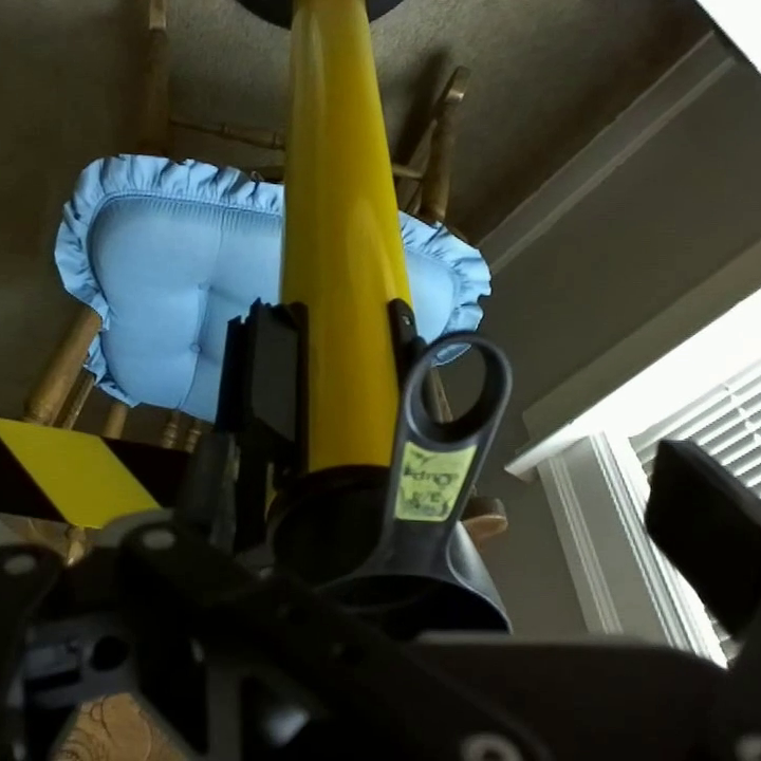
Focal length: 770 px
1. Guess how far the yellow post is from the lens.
33.2 centimeters
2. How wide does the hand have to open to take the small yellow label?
1.5 centimeters
